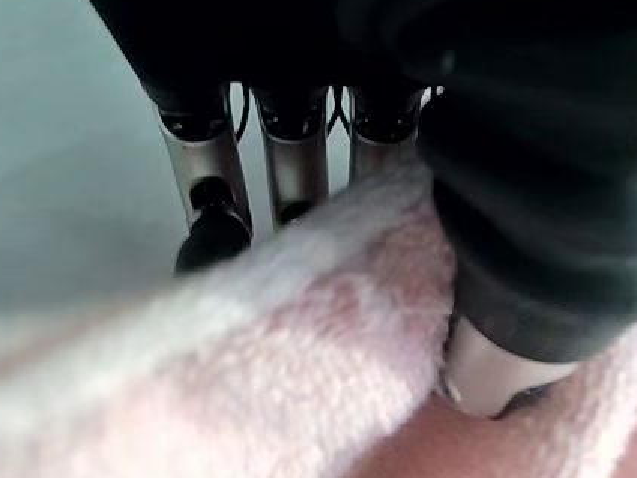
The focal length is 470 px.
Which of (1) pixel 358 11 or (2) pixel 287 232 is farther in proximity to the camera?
(2) pixel 287 232

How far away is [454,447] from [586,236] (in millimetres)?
66

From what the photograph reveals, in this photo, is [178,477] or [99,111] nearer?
[178,477]

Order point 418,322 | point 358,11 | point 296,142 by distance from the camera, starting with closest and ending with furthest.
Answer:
point 358,11, point 418,322, point 296,142

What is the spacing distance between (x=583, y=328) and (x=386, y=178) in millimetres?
49

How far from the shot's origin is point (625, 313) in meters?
0.068

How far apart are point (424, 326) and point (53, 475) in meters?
0.084

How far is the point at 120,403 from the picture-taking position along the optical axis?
0.335 ft

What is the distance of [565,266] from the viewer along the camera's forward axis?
2.62 inches

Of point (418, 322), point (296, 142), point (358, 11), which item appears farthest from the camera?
point (296, 142)

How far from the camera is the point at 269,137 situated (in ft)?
0.428

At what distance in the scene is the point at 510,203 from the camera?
0.065 m

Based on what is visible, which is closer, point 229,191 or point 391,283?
point 391,283

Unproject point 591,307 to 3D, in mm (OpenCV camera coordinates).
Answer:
(41, 10, 68)

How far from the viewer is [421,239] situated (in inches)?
3.78

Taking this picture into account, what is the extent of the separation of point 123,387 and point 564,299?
8.9cm

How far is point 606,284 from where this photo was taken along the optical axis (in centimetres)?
6.6

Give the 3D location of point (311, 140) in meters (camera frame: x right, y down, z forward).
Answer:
(-0.001, -0.026, 0.131)

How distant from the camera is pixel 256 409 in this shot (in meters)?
0.100

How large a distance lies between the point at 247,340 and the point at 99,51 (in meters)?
0.106

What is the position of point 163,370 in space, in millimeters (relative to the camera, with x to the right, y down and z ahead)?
(-34, 29, 103)

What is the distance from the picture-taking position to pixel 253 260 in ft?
0.353
